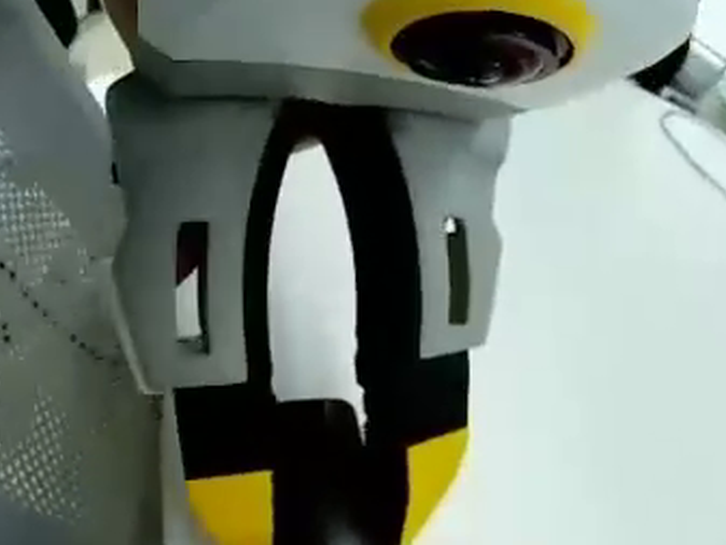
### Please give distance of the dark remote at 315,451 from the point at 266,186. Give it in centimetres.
About 8.4 cm, straight-line.

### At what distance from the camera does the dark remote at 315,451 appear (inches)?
I'd say 5.3 in.

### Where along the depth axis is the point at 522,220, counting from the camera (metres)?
Its depth is about 0.284 m.

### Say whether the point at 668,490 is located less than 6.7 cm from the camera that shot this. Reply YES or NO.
NO.

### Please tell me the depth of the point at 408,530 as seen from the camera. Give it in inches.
That's 4.8 in.

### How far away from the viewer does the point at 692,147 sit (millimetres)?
601 mm.

